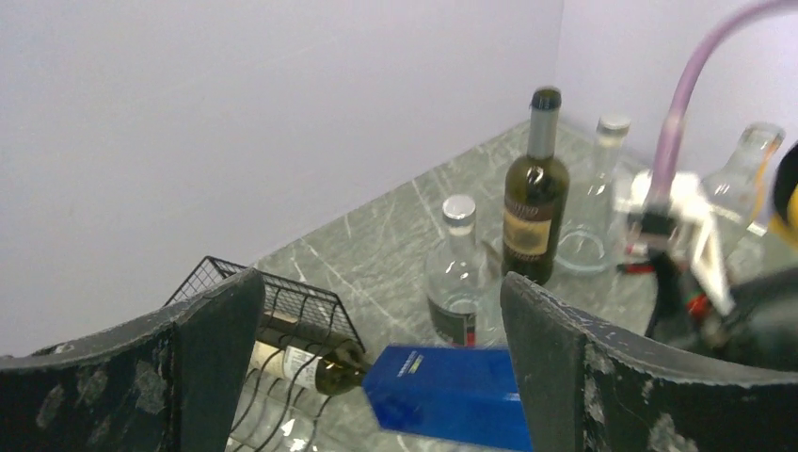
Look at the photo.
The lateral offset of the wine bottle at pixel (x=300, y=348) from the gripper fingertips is 4.4 inches left.
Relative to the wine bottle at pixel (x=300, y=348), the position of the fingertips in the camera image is higher.
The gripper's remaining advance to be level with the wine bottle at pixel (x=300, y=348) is 4.5 inches.
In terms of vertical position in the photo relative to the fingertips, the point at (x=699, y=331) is further down.
